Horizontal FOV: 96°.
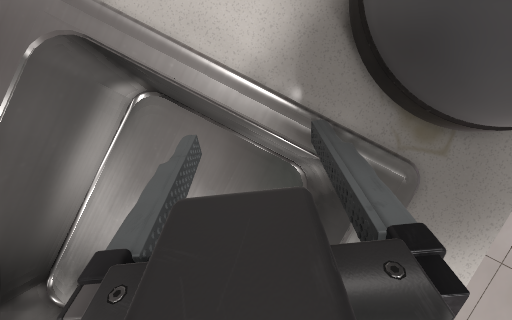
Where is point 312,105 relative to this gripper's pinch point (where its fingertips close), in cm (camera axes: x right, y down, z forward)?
(5.6, -3.8, 5.9)

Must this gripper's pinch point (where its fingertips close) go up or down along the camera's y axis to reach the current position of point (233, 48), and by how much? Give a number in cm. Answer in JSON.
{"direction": "up", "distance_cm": 9.4}

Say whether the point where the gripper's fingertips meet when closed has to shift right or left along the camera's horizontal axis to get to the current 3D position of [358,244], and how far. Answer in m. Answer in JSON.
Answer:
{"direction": "right", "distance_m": 0.028}

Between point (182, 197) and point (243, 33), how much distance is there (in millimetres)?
179

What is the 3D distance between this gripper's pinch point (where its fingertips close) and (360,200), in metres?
0.094

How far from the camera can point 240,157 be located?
0.403 m

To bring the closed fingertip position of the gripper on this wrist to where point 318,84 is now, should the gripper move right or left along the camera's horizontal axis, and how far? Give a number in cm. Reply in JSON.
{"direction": "right", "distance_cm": 6.2}

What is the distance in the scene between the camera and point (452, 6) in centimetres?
12.4

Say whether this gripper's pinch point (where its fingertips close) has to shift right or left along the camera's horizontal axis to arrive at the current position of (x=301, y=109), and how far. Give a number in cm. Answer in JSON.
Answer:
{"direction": "right", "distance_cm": 4.5}

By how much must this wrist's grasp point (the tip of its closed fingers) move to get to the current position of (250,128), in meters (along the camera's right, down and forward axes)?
(-0.005, -0.020, 0.099)

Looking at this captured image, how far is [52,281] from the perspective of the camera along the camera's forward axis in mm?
429

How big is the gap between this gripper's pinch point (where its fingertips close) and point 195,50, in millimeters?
124

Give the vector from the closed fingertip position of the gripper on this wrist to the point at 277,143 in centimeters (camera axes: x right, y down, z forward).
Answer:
(2.6, -0.4, 10.7)

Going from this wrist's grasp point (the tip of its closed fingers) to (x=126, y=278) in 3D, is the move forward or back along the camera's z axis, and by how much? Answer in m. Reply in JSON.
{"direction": "back", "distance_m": 0.107}

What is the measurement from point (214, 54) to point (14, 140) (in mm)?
250

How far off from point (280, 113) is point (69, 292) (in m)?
0.512

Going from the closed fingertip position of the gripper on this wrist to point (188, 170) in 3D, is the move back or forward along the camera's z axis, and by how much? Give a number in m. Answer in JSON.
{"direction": "back", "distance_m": 0.028}

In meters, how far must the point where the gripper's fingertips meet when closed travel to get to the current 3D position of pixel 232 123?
0.150

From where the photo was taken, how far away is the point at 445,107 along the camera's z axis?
18.6 centimetres

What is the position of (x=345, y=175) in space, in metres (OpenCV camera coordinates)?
(0.040, 0.007, 0.104)
